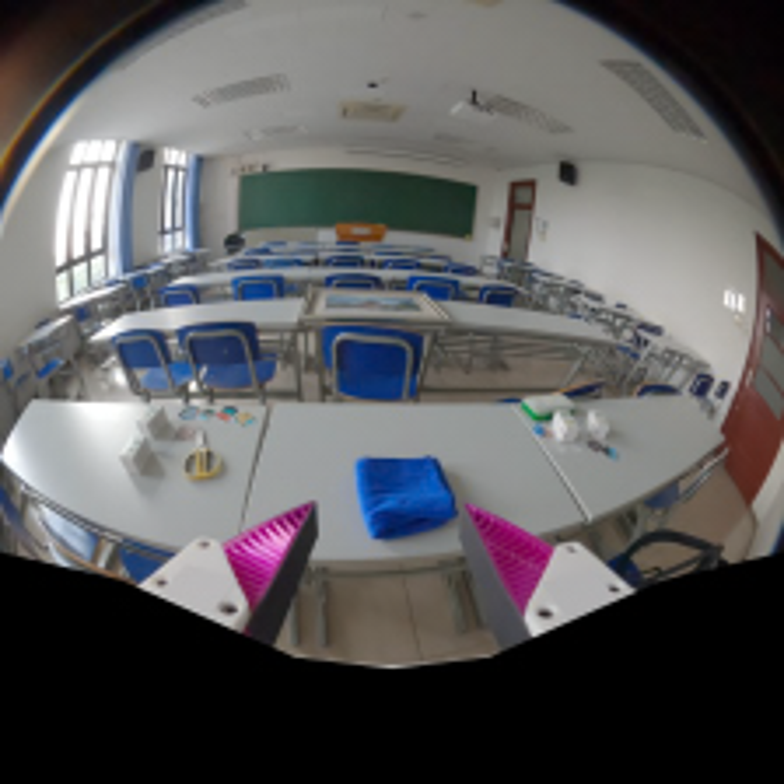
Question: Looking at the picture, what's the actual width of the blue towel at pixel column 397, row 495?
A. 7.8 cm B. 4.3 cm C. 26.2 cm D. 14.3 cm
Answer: D.

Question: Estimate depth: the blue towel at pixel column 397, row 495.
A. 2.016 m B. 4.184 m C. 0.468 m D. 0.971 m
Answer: C.

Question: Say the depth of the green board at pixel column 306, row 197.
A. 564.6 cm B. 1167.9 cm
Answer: A.

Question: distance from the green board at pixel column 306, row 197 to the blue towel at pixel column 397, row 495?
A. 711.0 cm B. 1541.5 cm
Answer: A.

